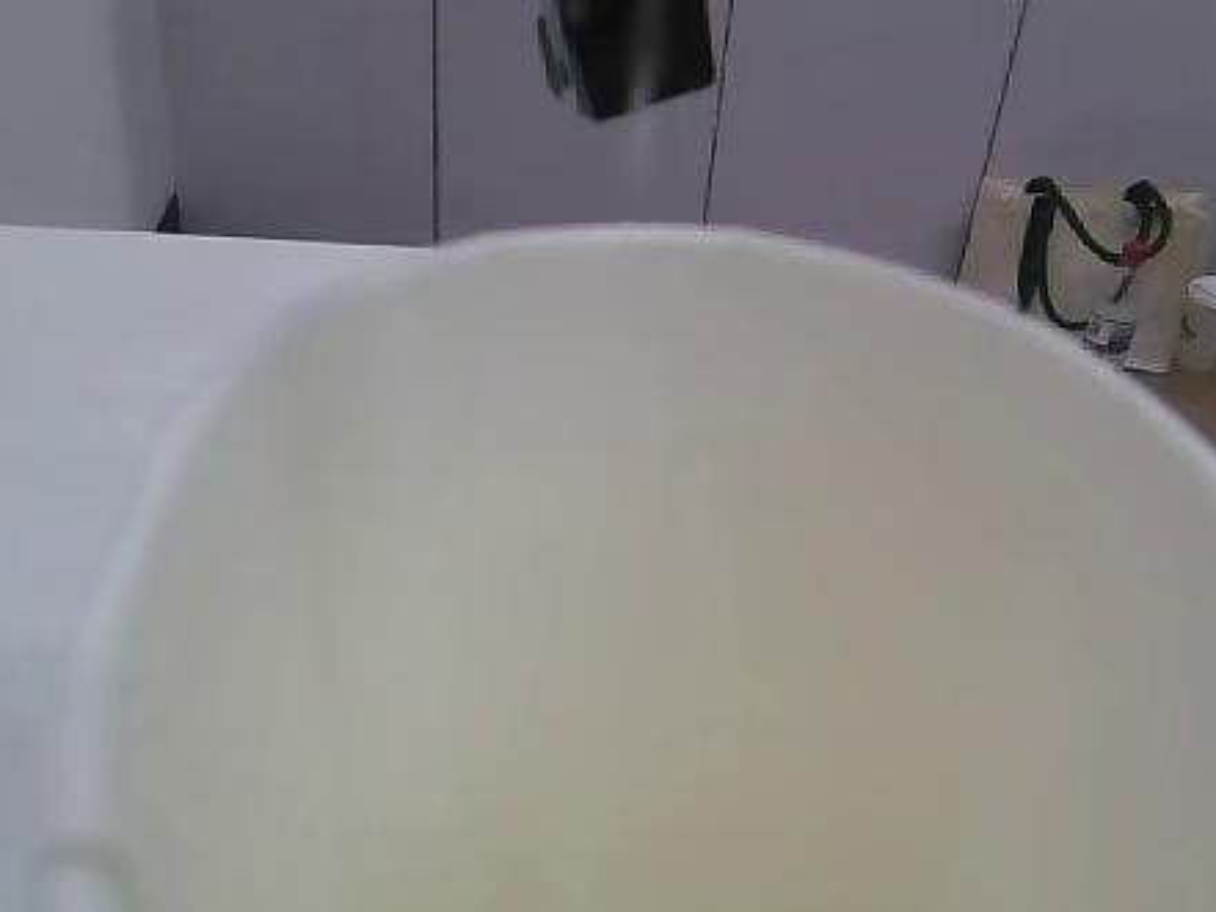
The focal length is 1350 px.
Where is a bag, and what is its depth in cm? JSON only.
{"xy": [1043, 241], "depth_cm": 241.4}
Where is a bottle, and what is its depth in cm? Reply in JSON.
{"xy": [1112, 329], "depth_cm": 248.0}
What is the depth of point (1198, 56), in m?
2.258
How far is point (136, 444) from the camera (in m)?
0.355
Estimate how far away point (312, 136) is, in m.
2.092
